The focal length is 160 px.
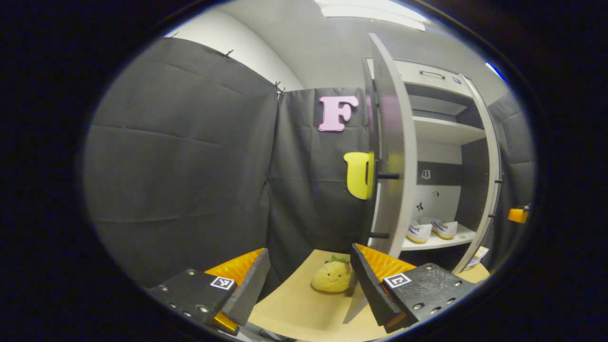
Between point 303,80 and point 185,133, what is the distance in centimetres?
277.0

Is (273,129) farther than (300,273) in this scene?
Yes

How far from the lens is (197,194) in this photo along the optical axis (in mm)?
581

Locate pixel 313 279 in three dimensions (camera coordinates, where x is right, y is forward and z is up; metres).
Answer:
(0.044, 0.533, -0.561)

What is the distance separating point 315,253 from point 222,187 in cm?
78.6

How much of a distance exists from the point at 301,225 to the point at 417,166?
846mm

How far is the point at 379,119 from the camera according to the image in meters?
0.384

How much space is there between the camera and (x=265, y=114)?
103.7 cm

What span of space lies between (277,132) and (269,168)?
1.057 feet

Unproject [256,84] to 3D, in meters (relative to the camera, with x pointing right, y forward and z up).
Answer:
(-0.362, 0.925, 0.752)

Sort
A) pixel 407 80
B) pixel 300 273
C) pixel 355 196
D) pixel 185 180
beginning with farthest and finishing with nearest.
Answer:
1. pixel 355 196
2. pixel 300 273
3. pixel 185 180
4. pixel 407 80

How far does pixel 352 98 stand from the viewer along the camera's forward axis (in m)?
0.974

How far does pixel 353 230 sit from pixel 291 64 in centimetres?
281.3

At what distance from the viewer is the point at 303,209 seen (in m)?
1.018

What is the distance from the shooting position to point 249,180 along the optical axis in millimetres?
910

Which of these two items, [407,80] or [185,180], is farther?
[185,180]

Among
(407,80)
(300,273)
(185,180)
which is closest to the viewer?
(407,80)

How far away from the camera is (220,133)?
701 mm

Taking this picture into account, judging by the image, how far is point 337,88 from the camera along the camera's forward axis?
3.402 ft

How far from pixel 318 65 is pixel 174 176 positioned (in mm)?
2695

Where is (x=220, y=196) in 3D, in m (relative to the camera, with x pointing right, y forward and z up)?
(-0.445, 0.706, -0.150)

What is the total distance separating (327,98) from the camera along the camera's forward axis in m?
1.033

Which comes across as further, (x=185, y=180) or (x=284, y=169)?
(x=284, y=169)
